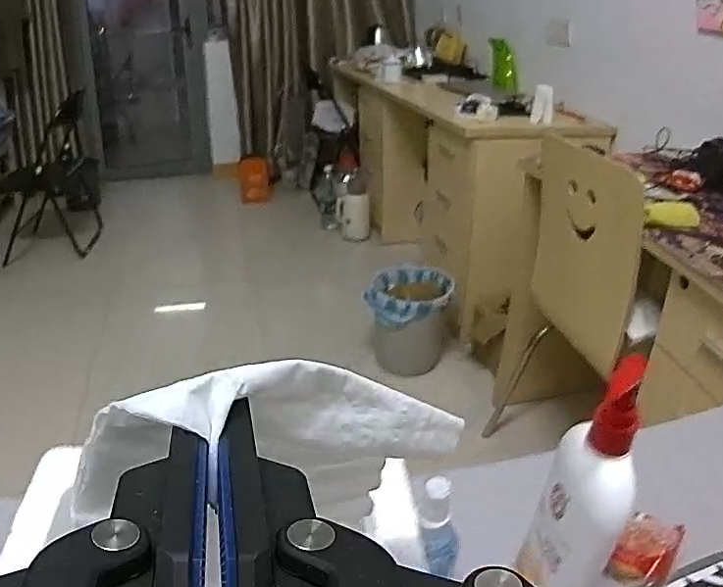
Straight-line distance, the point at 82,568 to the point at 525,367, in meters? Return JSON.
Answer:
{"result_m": 1.589}
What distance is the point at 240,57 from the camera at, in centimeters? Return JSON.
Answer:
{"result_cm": 339.3}
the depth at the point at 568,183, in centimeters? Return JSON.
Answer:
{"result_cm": 122.3}
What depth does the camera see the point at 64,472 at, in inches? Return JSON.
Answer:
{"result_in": 10.0}
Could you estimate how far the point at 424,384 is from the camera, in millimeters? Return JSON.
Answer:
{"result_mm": 1894}
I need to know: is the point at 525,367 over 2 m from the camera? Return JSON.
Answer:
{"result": false}
